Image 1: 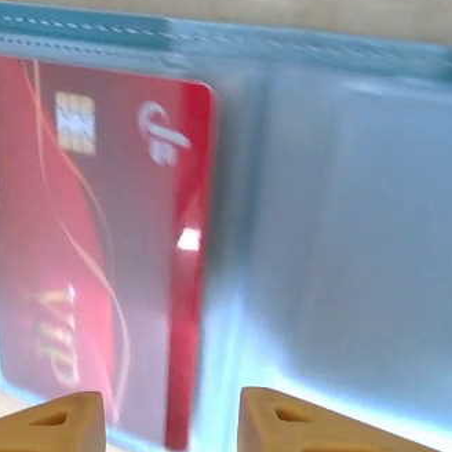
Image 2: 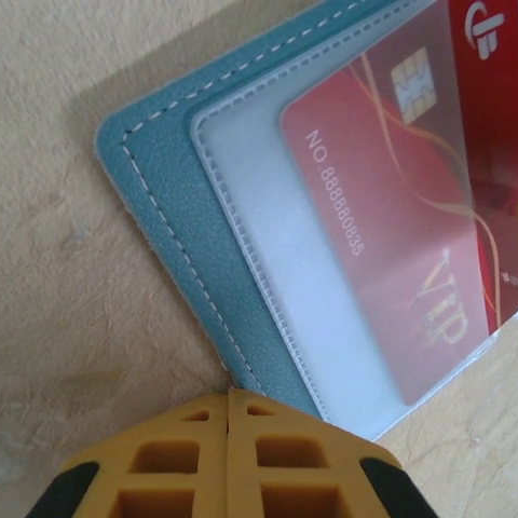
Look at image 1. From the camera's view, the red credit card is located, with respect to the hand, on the left.
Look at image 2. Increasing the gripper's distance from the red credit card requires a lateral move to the left.
